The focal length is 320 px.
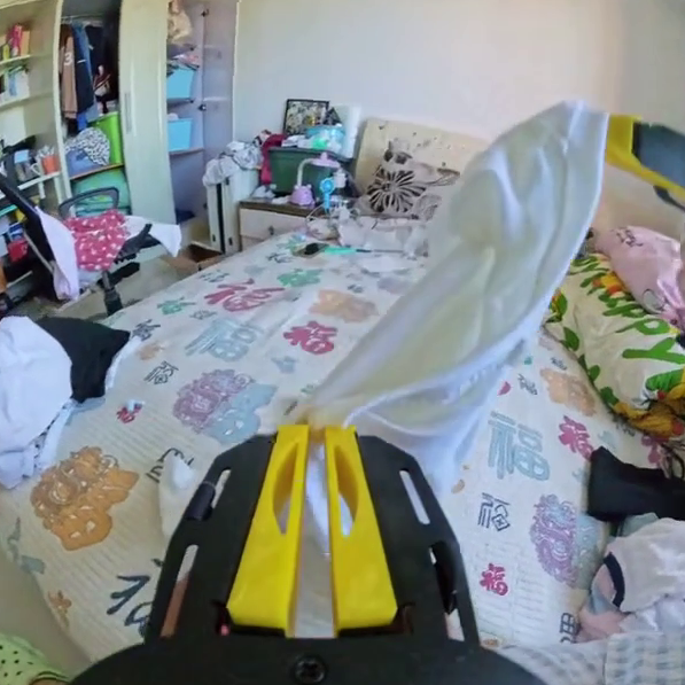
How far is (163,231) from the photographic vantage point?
1.246 m

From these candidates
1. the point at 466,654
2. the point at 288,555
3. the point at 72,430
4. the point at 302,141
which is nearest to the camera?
the point at 466,654

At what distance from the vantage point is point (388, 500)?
8.0cm

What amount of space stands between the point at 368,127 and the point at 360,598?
2.395 meters

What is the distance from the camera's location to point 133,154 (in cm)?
190.9

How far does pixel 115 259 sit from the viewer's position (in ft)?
3.544

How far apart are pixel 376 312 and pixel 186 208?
108.43 inches

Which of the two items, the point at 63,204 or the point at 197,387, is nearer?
the point at 197,387

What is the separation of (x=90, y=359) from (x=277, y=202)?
1.686m

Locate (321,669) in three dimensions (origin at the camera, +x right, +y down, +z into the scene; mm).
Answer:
(-3, 54, 35)

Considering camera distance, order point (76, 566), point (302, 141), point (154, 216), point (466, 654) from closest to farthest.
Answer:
point (466, 654) < point (76, 566) < point (302, 141) < point (154, 216)

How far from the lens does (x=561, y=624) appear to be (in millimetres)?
297

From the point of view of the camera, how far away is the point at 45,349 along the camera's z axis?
474mm

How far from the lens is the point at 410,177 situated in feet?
5.622

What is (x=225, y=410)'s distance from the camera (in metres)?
0.576

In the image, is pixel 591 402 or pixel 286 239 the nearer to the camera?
pixel 591 402

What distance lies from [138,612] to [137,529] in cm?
12.7

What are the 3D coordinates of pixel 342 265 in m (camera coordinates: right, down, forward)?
(0.002, -0.304, 1.270)

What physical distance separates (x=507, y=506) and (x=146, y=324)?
957 millimetres

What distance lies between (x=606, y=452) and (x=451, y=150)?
1.872m

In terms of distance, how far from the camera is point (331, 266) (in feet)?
4.053

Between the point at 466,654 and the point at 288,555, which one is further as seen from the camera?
the point at 288,555

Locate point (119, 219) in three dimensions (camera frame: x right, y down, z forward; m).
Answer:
(-1.075, -0.672, 1.337)
